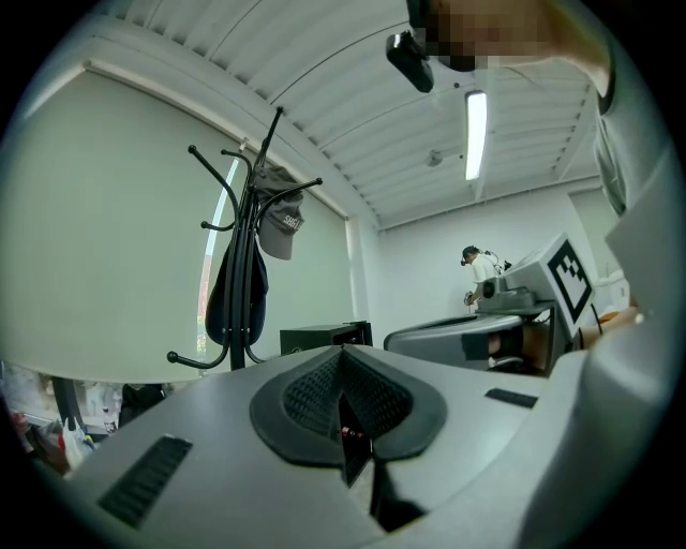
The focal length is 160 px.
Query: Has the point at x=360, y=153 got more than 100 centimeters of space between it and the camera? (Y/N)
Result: Y
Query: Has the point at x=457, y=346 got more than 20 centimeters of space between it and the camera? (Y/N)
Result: N
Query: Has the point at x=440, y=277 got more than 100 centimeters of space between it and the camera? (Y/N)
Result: Y
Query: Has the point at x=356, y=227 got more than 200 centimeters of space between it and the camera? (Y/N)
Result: Y
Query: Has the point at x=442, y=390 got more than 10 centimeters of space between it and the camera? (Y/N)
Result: N
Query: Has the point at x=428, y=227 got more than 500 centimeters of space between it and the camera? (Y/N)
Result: N
